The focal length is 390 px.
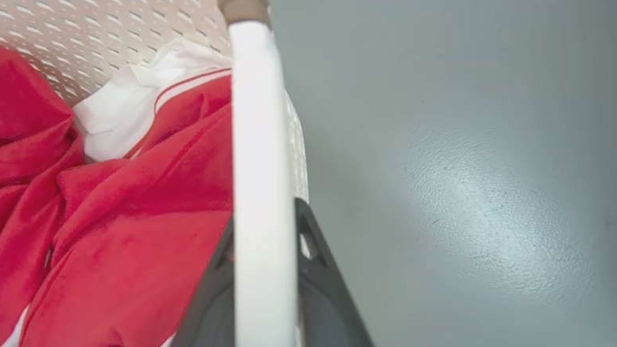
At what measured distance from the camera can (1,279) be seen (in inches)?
6.72

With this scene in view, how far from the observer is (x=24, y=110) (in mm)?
186

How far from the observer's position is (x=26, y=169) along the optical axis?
0.189 metres

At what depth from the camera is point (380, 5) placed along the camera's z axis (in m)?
0.269

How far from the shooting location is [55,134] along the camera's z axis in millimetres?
196

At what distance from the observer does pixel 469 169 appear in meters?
0.248

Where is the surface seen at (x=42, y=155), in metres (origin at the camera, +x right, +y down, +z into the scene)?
(-0.146, -0.010, 0.193)

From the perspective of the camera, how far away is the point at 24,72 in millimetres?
180

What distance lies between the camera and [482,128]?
25.0cm

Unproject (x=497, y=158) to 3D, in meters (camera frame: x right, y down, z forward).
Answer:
(0.113, -0.009, 0.248)

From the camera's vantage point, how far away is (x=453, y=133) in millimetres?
252

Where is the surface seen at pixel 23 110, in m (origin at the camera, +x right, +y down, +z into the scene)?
(-0.152, -0.034, 0.185)
